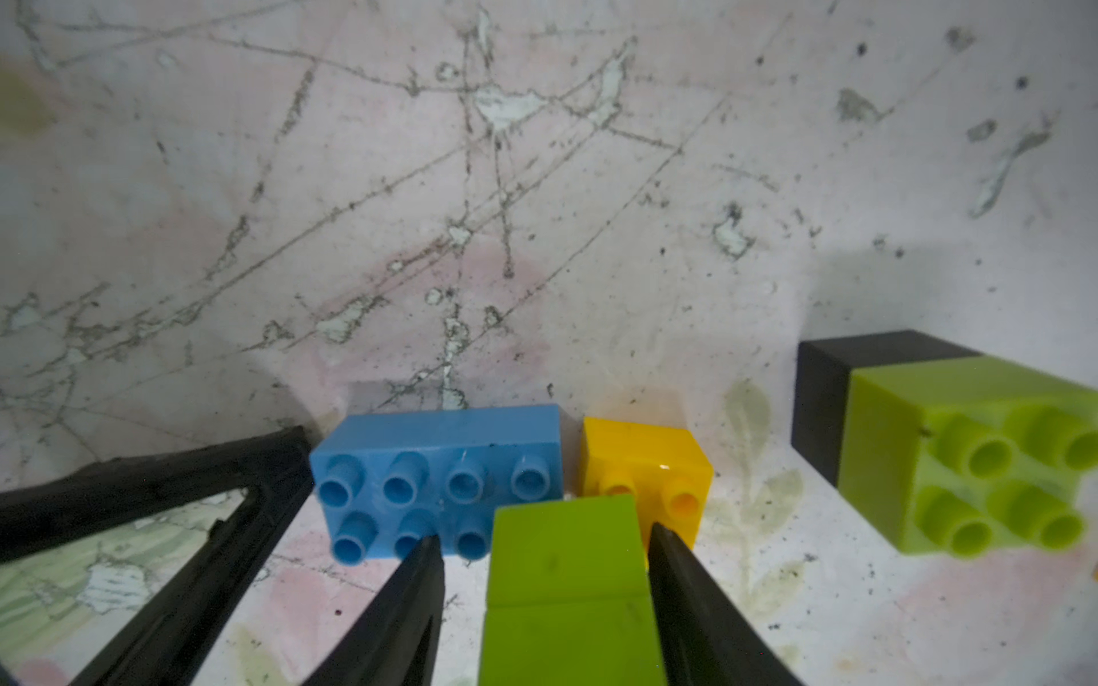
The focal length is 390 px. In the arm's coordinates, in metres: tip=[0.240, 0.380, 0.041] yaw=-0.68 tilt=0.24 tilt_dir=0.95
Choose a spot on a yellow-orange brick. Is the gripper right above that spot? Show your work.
Yellow-orange brick: pixel (646, 461)
Where the gripper would land: (545, 558)
Gap right in the picture ≈ 0.024 m
Gap up in the picture ≈ 0.021 m
Picture right, in the arm's axes = (cos(yaw), sin(yaw)) = (cos(-0.68), sin(-0.68)) = (0.778, -0.629)
Picture up, in the arm's axes = (-sin(yaw), cos(yaw)) = (0.629, 0.778)
Move = gap right × picture right + gap up × picture up = 0.024 × (0.778, -0.629) + 0.021 × (0.629, 0.778) = (0.032, 0.001) m
New position = tip + move = (0.240, 0.380) + (0.032, 0.001) = (0.272, 0.381) m
Length of the move = √(0.032² + 0.001²) = 0.032 m
Lined up (within 0.02 m)? 0.032 ≥ 0.02, so no
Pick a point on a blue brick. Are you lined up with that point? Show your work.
Blue brick: pixel (413, 475)
Where the gripper would land: (545, 558)
Gap right in the picture ≈ -0.033 m
Gap up in the picture ≈ 0.020 m
Picture right, in the arm's axes = (cos(yaw), sin(yaw)) = (cos(-0.68), sin(-0.68)) = (0.778, -0.629)
Picture up, in the arm's axes = (-sin(yaw), cos(yaw)) = (0.629, 0.778)
Move = gap right × picture right + gap up × picture up = -0.033 × (0.778, -0.629) + 0.020 × (0.629, 0.778) = (-0.013, 0.036) m
New position = tip + move = (0.240, 0.380) + (-0.013, 0.036) = (0.227, 0.416) m
Length of the move = √((-0.013)² + 0.036²) = 0.038 m
Lined up (within 0.02 m)? 0.038 ≥ 0.02, so no
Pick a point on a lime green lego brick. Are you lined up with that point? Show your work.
Lime green lego brick: pixel (970, 437)
Where the gripper would land: (545, 558)
Gap right in the picture ≈ 0.075 m
Gap up in the picture ≈ 0.040 m
Picture right, in the arm's axes = (cos(yaw), sin(yaw)) = (cos(-0.68), sin(-0.68)) = (0.778, -0.629)
Picture up, in the arm's axes = (-sin(yaw), cos(yaw)) = (0.629, 0.778)
Move = gap right × picture right + gap up × picture up = 0.075 × (0.778, -0.629) + 0.040 × (0.629, 0.778) = (0.084, -0.016) m
New position = tip + move = (0.240, 0.380) + (0.084, -0.016) = (0.324, 0.364) m
Length of the move = √(0.084² + (-0.016)²) = 0.086 m
Lined up (within 0.02 m)? 0.086 ≥ 0.02, so no
